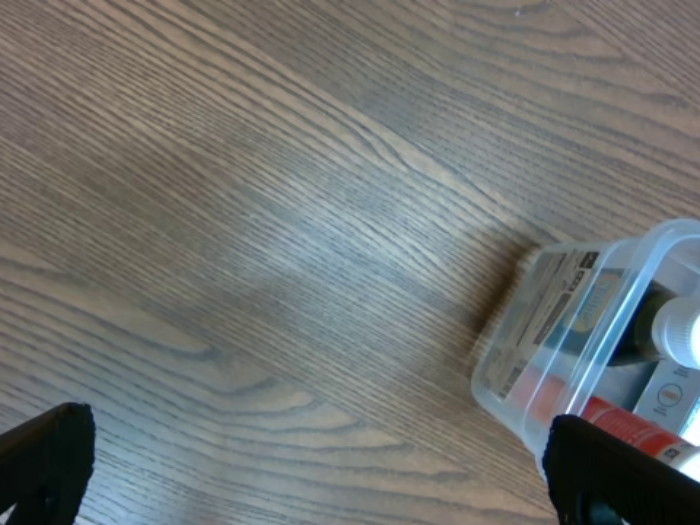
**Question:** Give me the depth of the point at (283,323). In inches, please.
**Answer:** 10.8

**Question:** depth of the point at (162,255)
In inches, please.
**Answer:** 10.2

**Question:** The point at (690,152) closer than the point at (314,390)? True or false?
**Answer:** false

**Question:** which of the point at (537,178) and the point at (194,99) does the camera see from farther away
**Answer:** point at (537,178)

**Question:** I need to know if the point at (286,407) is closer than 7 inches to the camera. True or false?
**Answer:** false

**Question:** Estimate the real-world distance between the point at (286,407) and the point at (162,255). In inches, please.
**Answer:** 4.5

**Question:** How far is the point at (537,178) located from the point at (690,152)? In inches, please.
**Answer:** 4.5

